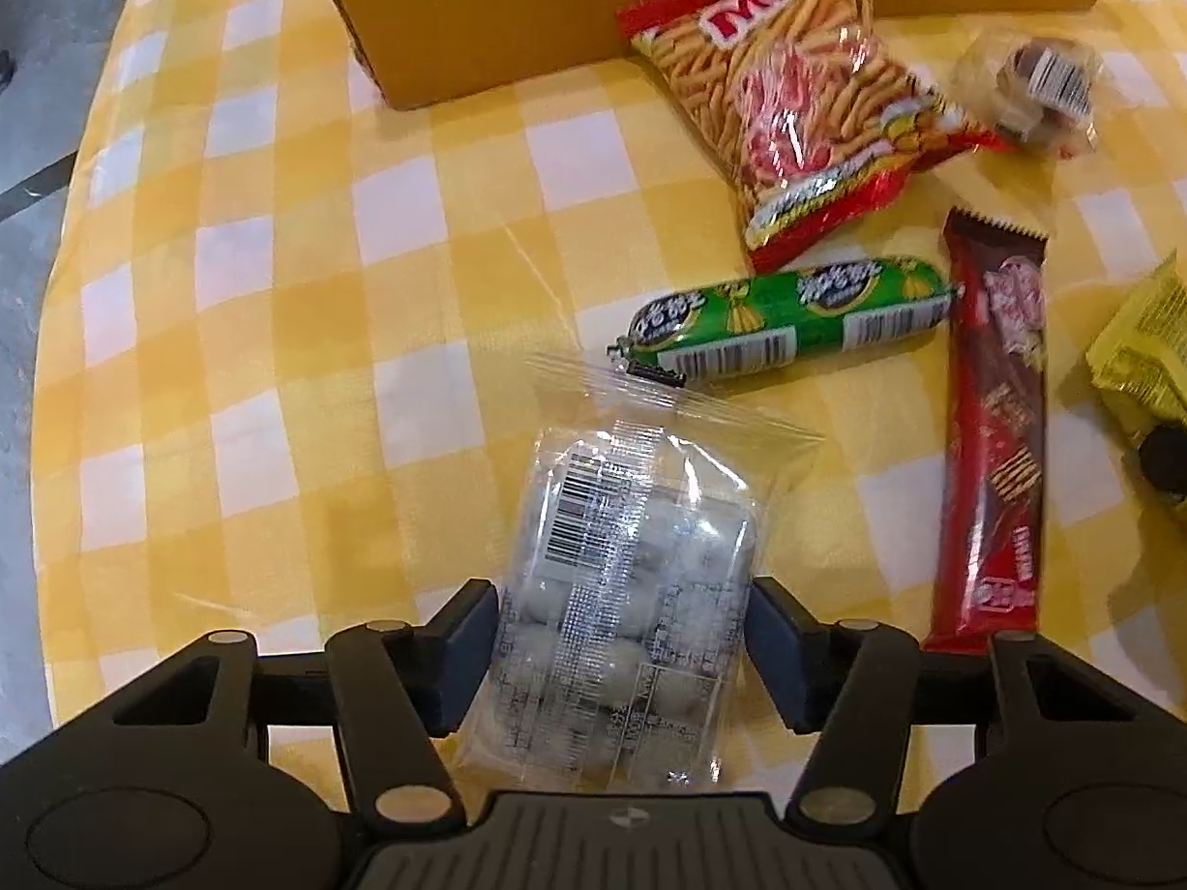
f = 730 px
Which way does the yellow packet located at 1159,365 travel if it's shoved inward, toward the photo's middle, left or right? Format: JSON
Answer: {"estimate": "left"}
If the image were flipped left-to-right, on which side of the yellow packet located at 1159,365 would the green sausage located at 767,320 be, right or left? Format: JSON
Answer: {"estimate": "right"}
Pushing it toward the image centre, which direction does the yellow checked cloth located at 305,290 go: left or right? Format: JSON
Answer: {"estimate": "right"}
